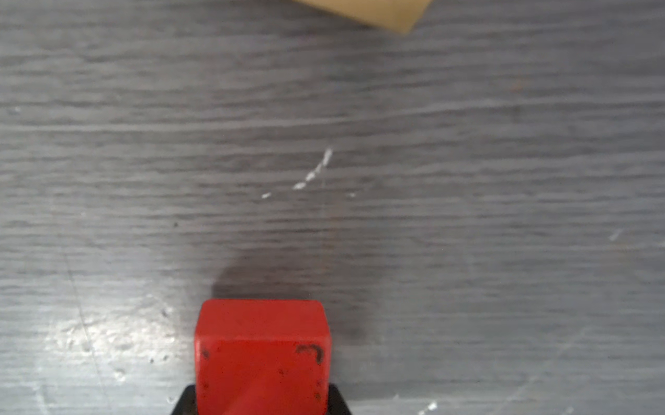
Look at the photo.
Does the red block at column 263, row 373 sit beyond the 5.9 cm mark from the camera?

Yes

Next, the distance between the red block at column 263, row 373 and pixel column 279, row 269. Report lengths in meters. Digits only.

0.023

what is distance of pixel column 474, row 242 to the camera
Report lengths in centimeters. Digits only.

9.4

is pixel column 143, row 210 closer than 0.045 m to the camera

No

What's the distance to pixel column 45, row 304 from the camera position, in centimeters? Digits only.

8.0

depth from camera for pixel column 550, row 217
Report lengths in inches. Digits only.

3.7

